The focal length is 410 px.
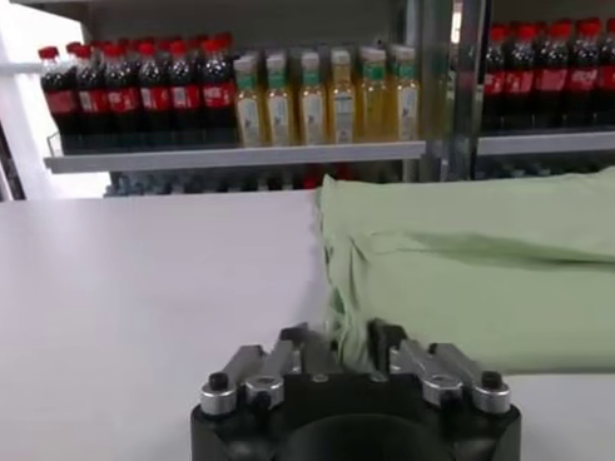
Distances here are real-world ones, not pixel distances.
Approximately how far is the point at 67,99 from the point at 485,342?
102.0 cm

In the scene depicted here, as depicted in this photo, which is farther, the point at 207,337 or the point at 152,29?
the point at 152,29

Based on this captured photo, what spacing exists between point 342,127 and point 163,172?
57.7 centimetres

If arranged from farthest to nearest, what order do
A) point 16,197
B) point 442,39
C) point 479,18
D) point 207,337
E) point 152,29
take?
point 152,29
point 16,197
point 442,39
point 479,18
point 207,337

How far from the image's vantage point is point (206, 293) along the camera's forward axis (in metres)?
0.28

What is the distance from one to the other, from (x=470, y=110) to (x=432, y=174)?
0.577ft

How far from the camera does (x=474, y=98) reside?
2.652 feet

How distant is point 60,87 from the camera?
93.3cm

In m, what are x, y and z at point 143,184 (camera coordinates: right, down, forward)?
(-0.480, -0.133, 1.220)

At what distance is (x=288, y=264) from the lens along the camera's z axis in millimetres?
309

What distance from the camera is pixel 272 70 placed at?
928mm

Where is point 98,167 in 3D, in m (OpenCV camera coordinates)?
(-0.495, -0.149, 0.988)

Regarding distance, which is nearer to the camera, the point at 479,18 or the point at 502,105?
the point at 479,18

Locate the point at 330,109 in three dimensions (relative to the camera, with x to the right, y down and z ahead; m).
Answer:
(0.053, -0.278, 0.958)

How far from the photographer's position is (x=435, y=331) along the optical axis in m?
0.25

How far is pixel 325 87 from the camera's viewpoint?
0.95 metres

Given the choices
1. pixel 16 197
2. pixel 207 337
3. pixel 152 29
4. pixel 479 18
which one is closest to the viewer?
pixel 207 337

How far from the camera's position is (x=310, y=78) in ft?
3.06

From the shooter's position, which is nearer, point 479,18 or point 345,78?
point 479,18

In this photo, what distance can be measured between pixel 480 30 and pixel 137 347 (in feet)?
2.67

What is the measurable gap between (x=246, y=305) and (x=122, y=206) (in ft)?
0.78

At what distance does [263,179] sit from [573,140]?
79.4 cm

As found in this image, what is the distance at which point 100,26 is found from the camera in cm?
120.3
